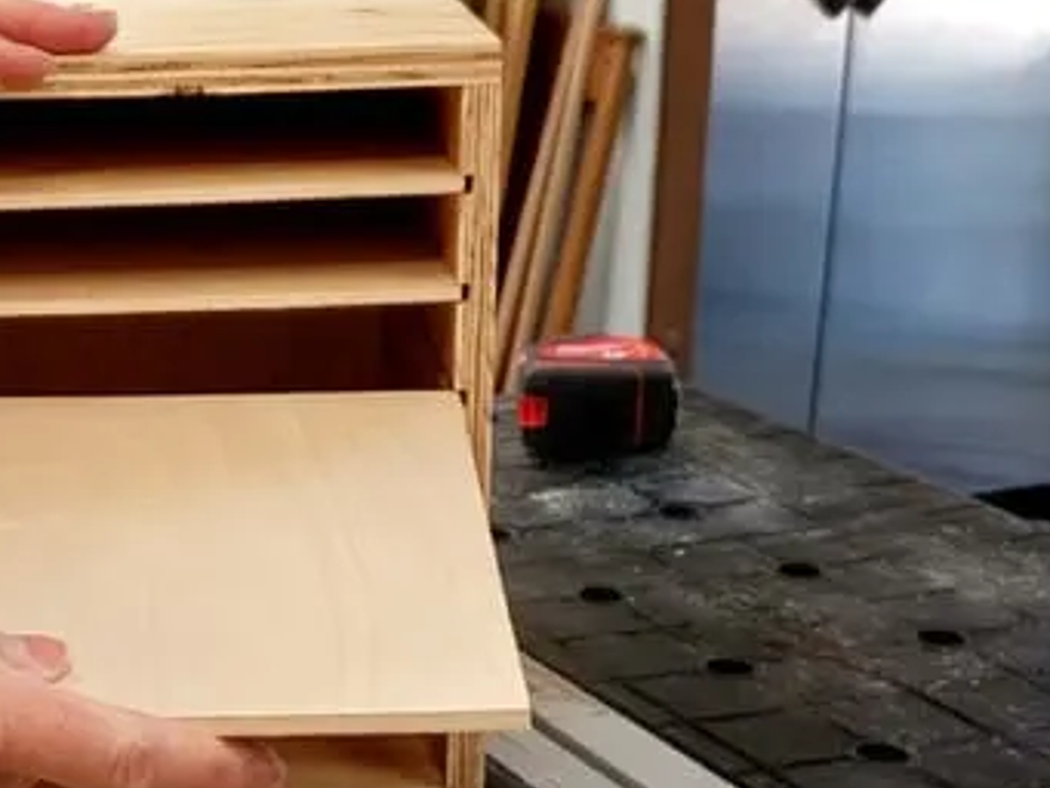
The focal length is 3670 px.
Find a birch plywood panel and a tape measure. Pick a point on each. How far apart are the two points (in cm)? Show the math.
Birch plywood panel: at (173, 540), depth ≈ 127.4 cm
Tape measure: at (595, 398), depth ≈ 171.8 cm
Difference across the image ≈ 22.9 cm
Depth difference = 171.8 − 127.4 = 44.4 cm
Distance = √(difference across the image² + depth difference²) = √(22.9² + 44.4²) = 50.0 cm
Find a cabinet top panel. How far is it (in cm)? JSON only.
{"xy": [173, 38], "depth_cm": 133.1}
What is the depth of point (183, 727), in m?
1.161
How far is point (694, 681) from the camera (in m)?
1.487
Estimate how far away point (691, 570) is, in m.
1.595
